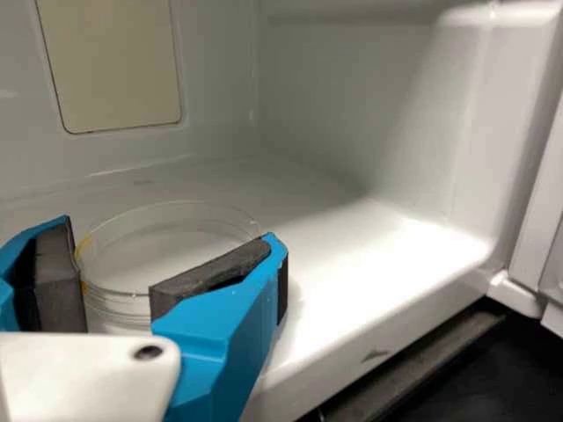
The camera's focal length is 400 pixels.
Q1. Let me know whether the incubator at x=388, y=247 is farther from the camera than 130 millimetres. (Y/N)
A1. Y.

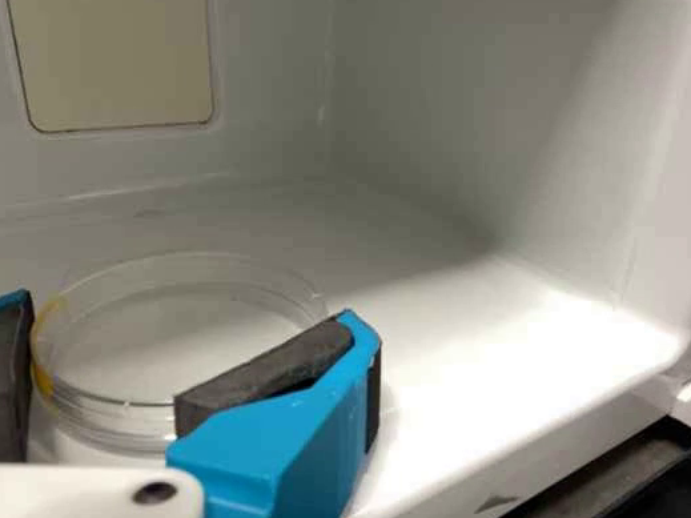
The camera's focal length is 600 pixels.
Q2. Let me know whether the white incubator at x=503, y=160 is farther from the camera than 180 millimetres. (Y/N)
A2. Y.

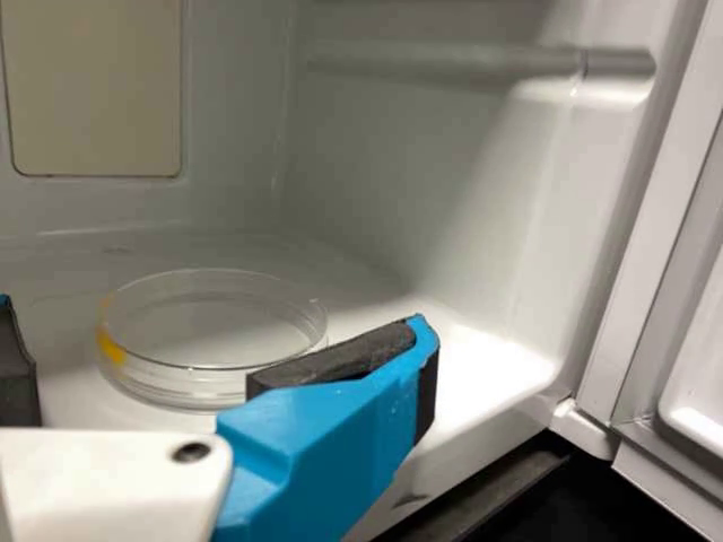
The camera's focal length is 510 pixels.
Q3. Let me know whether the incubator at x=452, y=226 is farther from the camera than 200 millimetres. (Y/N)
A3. Y.

